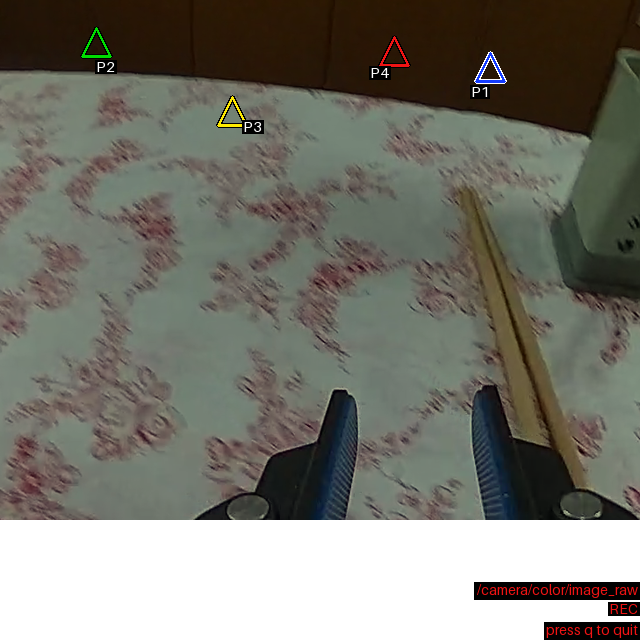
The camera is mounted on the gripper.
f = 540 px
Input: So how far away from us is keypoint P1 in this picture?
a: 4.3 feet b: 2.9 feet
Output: a
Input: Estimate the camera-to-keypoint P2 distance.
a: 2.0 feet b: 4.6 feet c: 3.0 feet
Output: b
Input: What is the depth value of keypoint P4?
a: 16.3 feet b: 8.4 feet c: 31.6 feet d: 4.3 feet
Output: d
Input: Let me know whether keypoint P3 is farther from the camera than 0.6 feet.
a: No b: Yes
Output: b
